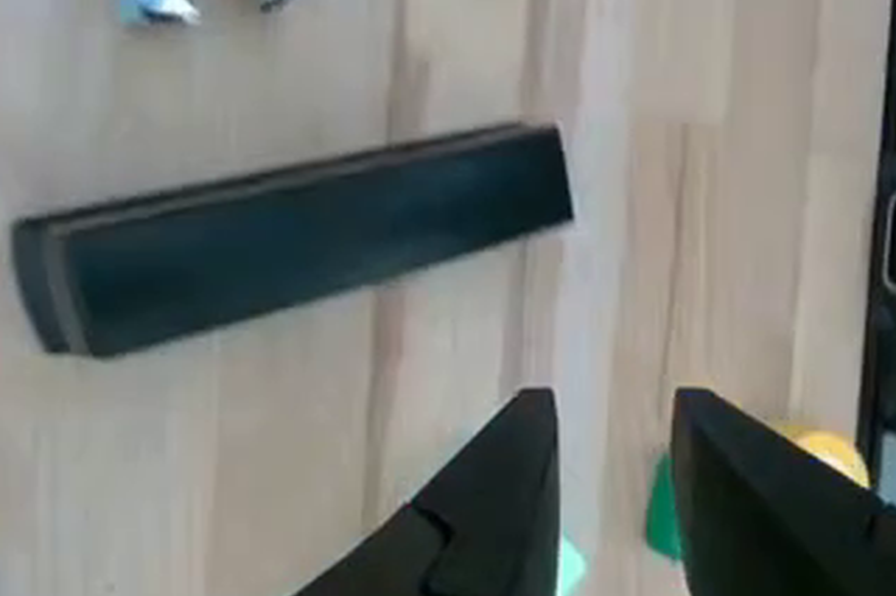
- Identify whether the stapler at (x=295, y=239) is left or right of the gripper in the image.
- Left.
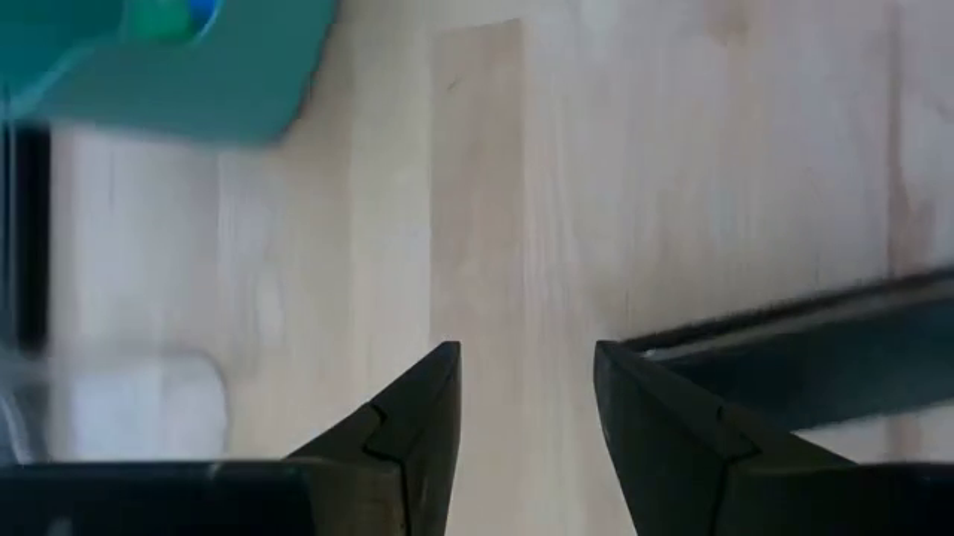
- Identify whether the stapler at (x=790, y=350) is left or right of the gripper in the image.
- Right.
